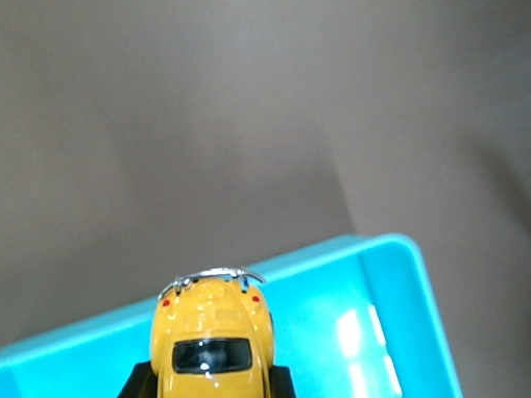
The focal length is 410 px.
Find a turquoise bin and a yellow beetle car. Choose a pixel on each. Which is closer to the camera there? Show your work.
Turquoise bin: at (362, 346), depth ≈ 31.5 cm
Yellow beetle car: at (212, 333), depth ≈ 14.0 cm
Depths: 14.0 < 31.5
Closer: yellow beetle car
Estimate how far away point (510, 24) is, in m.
0.283
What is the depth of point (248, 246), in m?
0.311
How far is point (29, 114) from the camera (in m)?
0.306
